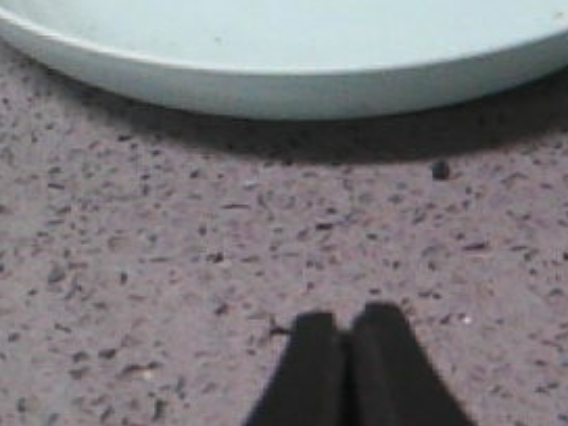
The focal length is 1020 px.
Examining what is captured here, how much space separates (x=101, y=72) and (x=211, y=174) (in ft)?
0.10

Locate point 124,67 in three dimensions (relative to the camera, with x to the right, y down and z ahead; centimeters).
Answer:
(-3.0, -2.8, 19.5)

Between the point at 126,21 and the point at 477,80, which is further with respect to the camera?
the point at 126,21

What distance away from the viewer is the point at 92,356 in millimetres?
174

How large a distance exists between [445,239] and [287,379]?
0.10 m

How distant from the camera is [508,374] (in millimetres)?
166

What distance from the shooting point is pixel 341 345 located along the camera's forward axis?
0.10 metres

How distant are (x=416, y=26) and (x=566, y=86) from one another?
3.9cm

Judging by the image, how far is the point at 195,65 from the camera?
0.611 ft

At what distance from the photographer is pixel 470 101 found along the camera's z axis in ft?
0.71

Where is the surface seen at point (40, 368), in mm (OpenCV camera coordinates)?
(-39, 25, 173)

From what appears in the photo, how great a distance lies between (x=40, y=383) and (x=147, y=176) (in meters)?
0.05

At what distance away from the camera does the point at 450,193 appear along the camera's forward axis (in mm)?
198

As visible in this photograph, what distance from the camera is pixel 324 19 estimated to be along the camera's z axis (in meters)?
0.24

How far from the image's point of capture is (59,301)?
0.603 ft

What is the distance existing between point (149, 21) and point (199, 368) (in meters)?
0.10

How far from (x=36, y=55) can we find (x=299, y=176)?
5.9cm

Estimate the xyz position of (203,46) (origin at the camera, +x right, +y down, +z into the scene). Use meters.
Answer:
(-0.019, -0.038, 0.235)

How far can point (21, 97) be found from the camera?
9.02 inches

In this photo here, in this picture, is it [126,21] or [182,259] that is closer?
[182,259]
